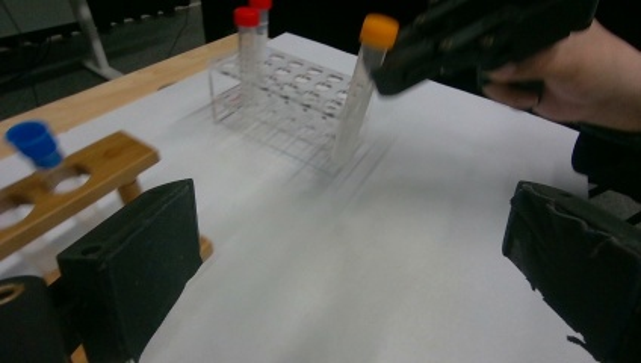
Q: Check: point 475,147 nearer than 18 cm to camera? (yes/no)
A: no
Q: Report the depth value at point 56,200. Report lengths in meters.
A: Point 56,200 sits 0.167 m from the camera.
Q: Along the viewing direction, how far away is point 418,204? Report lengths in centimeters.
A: In this image, the depth of point 418,204 is roughly 31.6 cm.
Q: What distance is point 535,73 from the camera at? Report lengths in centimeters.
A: Seen from the camera, point 535,73 lies at a depth of 21.0 cm.
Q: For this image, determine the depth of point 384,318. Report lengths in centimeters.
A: Seen from the camera, point 384,318 lies at a depth of 23.0 cm.
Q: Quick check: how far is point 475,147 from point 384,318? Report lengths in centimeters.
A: The real-world distance between point 475,147 and point 384,318 is approximately 26.0 cm.
